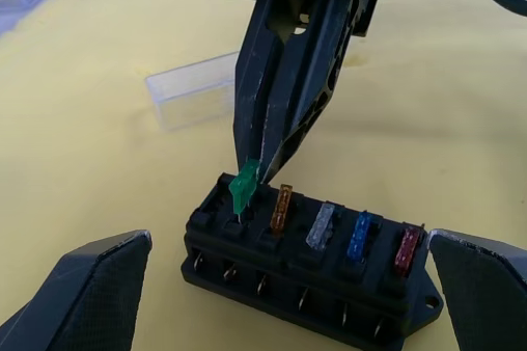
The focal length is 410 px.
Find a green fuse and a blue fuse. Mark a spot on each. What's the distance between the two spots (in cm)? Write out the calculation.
Green fuse: at (243, 186), depth ≈ 14.6 cm
Blue fuse: at (358, 240), depth ≈ 15.0 cm
Offset across the image ≈ 4.7 cm
Depth offset = 15.0 - 14.6 = 0.4 cm
Straight-line distance = √(offset across the image² + depth offset²) = √(4.7² + 0.4²) = 4.7 cm
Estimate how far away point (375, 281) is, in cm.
14.6
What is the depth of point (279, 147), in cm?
14.3
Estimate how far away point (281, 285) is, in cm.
16.3
